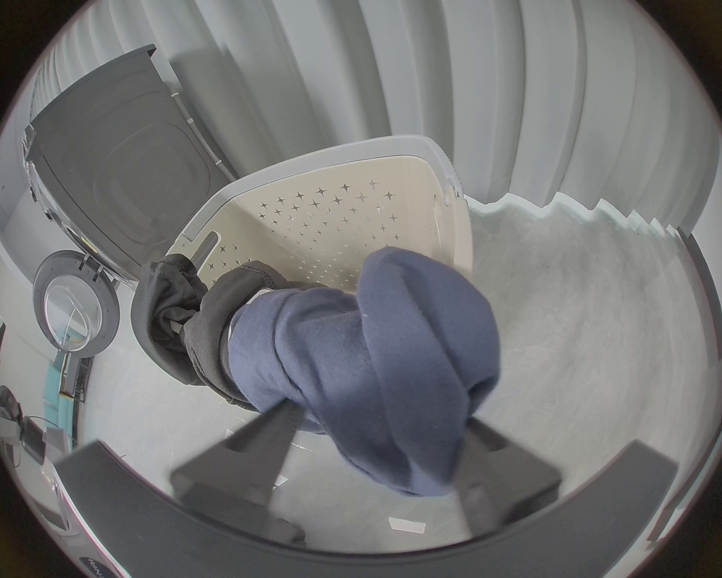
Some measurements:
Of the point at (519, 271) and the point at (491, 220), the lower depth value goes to the point at (519, 271).
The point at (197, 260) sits 27.1 centimeters from the camera.
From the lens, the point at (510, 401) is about 29.1 centimeters away.
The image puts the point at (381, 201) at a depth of 26.8 centimeters.
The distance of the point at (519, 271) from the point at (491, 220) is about 21.2 centimeters.
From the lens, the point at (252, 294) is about 14.7 centimeters away.
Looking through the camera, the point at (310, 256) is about 42.1 centimeters away.
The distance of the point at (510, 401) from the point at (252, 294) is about 46.1 centimeters.
